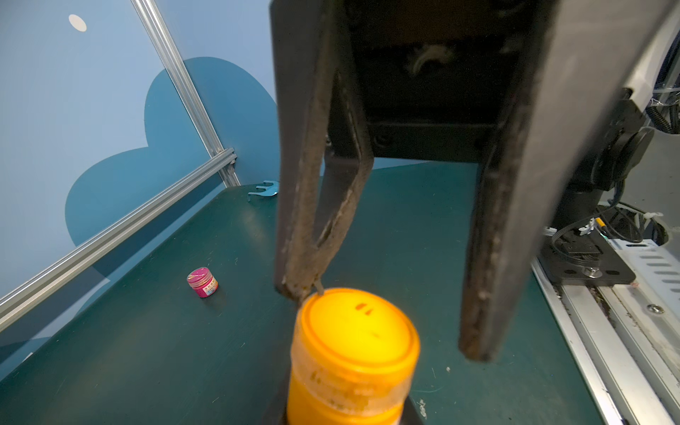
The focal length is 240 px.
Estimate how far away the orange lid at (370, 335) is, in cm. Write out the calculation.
Actual size ≈ 3.3 cm
Edges: (298, 325), (419, 342)
Size in the image = √((419 - 298)² + (342 - 325)²) = 122 px
Distance from the camera = focal length × actual size / size in the image = 240 × 3.3 / 122 = 6.5 cm
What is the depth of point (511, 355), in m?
0.224
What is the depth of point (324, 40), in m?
0.062
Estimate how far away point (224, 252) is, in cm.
45.3
